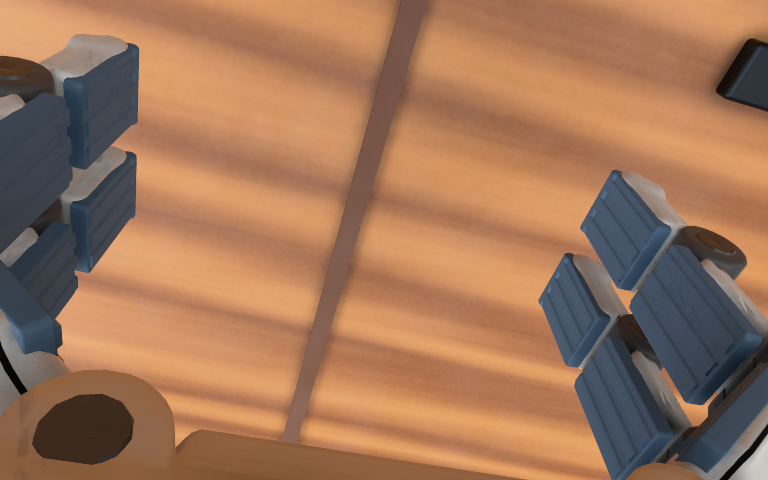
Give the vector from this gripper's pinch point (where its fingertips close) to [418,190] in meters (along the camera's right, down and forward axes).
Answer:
(0.018, -0.006, 0.067)

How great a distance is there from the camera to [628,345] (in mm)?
132

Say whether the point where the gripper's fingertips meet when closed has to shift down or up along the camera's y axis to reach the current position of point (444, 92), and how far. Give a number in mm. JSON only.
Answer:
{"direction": "up", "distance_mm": 39}

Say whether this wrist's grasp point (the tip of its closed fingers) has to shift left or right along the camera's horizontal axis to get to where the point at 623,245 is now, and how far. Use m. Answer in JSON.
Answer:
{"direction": "right", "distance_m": 0.062}

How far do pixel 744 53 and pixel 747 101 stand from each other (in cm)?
1.6

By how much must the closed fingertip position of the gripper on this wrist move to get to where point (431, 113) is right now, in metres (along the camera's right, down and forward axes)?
(0.021, -0.032, 0.049)

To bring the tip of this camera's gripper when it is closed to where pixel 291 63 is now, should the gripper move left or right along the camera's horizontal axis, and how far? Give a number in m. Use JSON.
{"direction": "left", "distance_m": 0.027}

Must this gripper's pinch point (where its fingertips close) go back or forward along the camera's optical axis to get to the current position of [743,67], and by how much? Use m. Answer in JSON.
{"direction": "forward", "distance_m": 0.033}

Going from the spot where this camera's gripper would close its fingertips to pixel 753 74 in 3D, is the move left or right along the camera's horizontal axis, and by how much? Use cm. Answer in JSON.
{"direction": "right", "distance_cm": 12.7}

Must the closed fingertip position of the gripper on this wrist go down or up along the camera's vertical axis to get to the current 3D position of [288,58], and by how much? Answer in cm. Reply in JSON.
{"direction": "up", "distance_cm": 4.8}

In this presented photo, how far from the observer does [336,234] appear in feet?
0.743

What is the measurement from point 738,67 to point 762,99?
1.5cm

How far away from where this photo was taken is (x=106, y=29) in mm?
181

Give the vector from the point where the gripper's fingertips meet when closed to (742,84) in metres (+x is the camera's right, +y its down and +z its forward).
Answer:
(0.124, -0.039, 0.035)

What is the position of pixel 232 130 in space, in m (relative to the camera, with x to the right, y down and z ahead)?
(-0.055, -0.040, 0.201)

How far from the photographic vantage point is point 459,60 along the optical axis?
7.35 inches

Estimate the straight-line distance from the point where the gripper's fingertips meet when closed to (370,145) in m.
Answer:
0.057

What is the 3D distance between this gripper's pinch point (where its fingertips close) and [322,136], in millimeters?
62

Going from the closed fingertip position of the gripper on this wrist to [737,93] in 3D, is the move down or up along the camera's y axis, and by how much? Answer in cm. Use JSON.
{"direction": "up", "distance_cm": 3.6}
